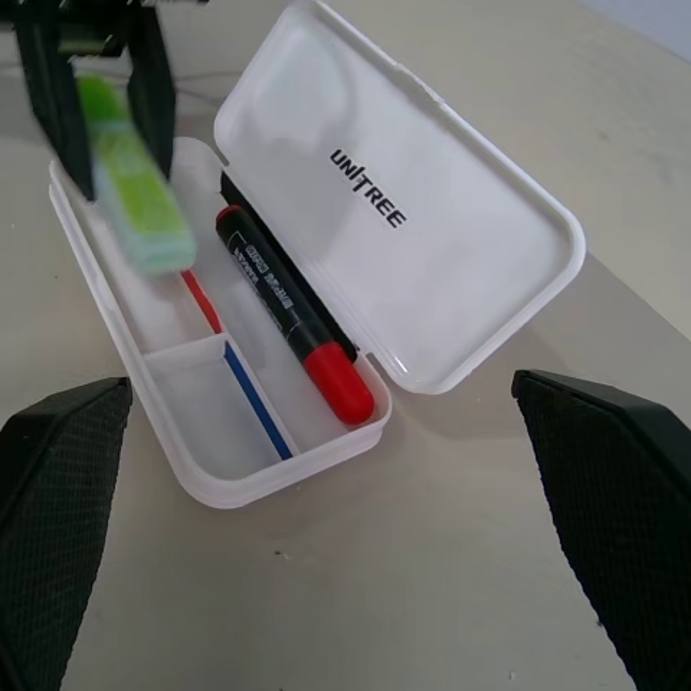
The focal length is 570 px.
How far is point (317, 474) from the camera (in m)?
0.233
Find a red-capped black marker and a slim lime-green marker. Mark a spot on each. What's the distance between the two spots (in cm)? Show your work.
Red-capped black marker: at (291, 318), depth ≈ 24.7 cm
Slim lime-green marker: at (140, 203), depth ≈ 21.1 cm
Offset in the image plane ≈ 7.0 cm
Depth offset = 24.7 − 21.1 = 3.6 cm
Straight-line distance = √(offset in the image plane² + depth offset²) = √(7.0² + 3.6²) = 7.9 cm
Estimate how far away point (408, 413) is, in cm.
26.0
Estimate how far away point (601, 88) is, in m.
0.541
